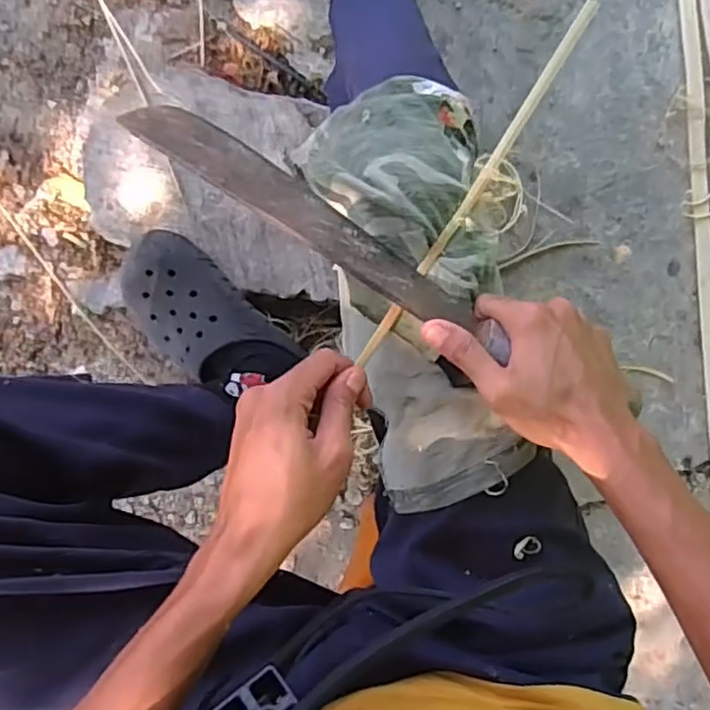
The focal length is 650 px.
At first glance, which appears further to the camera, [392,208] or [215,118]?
[215,118]

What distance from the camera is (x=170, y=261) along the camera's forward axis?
73.3 centimetres

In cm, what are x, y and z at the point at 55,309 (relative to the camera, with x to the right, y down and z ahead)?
(-37.2, -5.7, 86.0)

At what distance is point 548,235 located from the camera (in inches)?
31.38

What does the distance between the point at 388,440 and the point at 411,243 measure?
154 mm

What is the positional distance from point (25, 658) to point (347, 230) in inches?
13.55

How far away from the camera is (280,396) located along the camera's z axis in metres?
0.39

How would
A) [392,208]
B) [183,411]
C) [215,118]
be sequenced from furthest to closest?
[215,118], [183,411], [392,208]

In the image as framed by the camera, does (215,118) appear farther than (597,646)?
Yes

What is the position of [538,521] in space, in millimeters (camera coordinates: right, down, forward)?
(140, 125, 473)

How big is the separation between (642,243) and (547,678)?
0.56 meters

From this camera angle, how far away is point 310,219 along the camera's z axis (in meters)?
0.42

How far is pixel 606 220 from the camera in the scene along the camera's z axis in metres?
0.80

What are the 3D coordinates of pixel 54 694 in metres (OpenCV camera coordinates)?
(-0.193, 0.222, 0.439)

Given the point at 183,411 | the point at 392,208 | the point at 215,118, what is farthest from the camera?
the point at 215,118

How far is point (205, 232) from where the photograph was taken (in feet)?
2.59

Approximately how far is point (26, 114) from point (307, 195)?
1.963 feet

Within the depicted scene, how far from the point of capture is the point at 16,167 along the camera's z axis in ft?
2.82

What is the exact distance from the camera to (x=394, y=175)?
442 millimetres

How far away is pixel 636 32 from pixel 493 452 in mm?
647

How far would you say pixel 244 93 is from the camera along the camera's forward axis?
77.8cm

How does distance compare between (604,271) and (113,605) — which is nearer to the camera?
(113,605)

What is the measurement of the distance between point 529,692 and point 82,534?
1.120 ft
